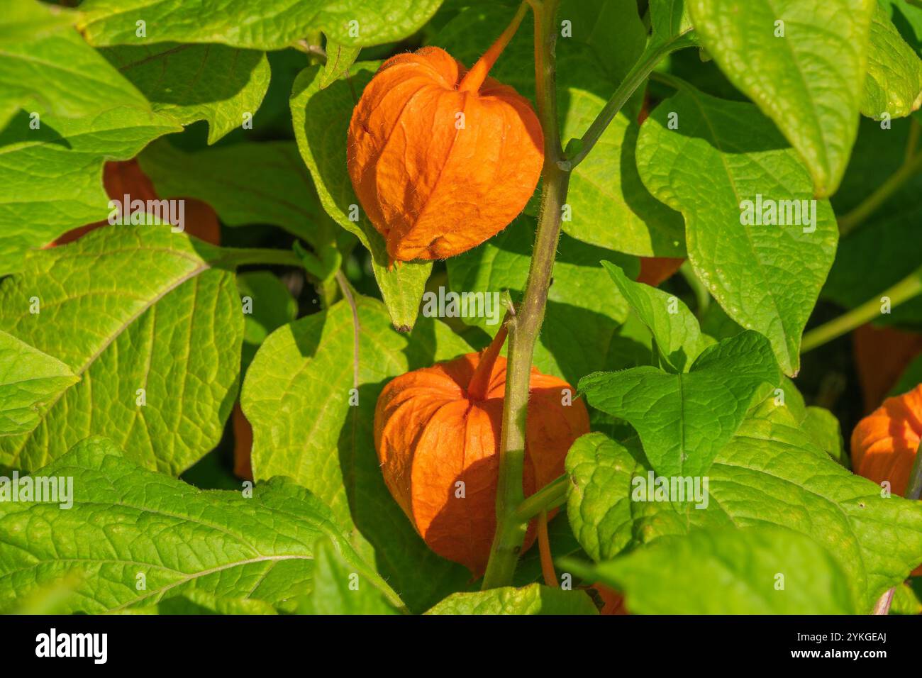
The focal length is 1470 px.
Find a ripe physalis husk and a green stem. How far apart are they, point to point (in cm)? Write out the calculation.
Ripe physalis husk: at (467, 447), depth ~ 36.6 cm
Green stem: at (618, 100), depth ~ 33.9 cm
Offset across the image ~ 8.9 cm
Depth offset = 36.6 - 33.9 = 2.7 cm
Total distance = sqrt(offset across the image**2 + depth offset**2) = sqrt(8.9**2 + 2.7**2) = 9.3 cm
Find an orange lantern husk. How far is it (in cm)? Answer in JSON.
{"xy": [442, 152], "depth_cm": 33.4}
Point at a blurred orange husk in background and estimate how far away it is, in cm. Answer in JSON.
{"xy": [145, 191], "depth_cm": 47.7}
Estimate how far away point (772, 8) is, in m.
0.29
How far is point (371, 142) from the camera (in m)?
0.34
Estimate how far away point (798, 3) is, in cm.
29.1
